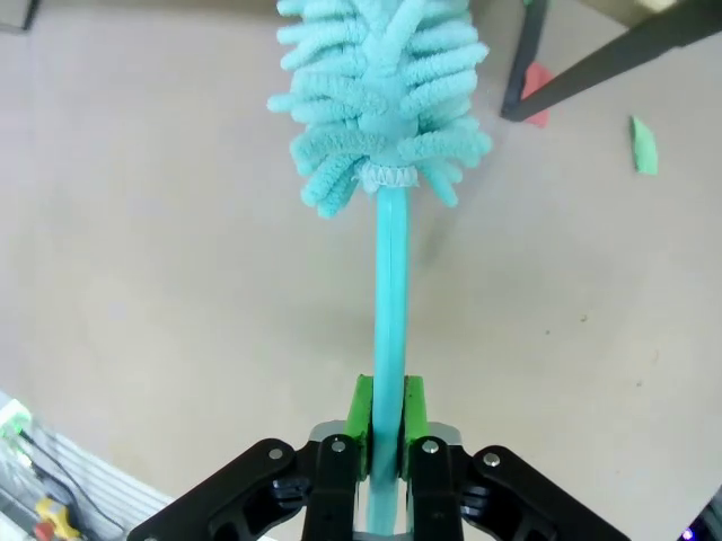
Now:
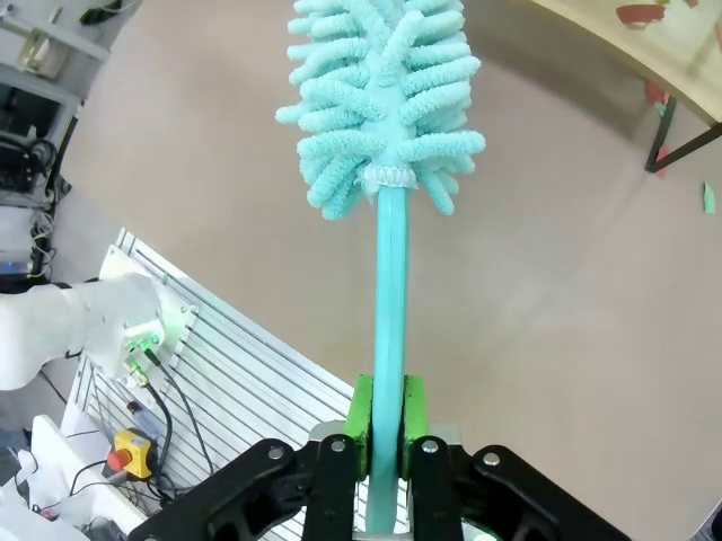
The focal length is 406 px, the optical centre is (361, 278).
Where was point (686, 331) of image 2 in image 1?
[608, 379]
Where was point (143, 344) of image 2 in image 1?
[16, 425]
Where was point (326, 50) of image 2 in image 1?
moved
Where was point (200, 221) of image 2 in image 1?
out of view
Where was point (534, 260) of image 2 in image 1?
[307, 328]
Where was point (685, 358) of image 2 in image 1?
[609, 415]
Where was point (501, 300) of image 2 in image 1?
[275, 389]
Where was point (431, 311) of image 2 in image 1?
[194, 410]
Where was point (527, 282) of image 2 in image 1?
[306, 360]
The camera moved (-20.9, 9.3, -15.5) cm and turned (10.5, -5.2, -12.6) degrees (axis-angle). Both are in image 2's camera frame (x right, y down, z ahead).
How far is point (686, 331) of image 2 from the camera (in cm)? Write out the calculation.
In image 1: (608, 379)
Lens distortion: too large to triangulate
Estimated depth ≈ 36.9 cm
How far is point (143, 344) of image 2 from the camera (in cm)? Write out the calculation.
In image 1: (16, 425)
Lens distortion: too large to triangulate
Estimated depth ≈ 63.5 cm
